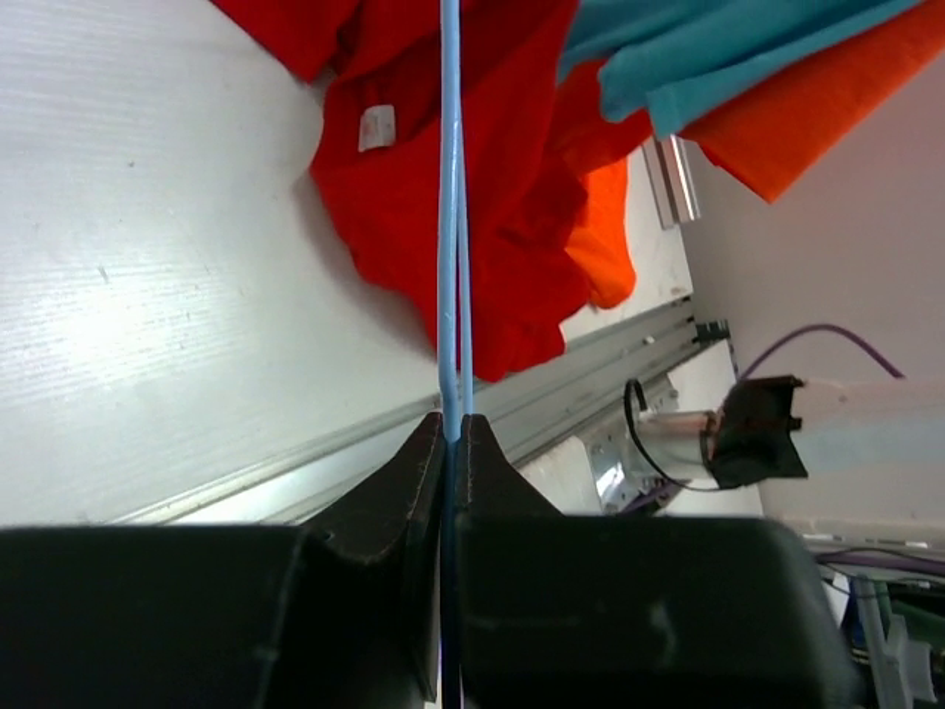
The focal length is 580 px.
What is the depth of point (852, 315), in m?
0.703
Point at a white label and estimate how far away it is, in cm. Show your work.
Position in the image: (378, 129)
Endpoints: (377, 105), (377, 146)
Apparent size = 146 - 105 = 41 px
Physical size ~ 2.6 cm
Distance = focal length * physical size / apparent size = 580 * 2.6 / 41 = 36.8 cm
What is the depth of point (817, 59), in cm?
35.4
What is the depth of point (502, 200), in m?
0.356
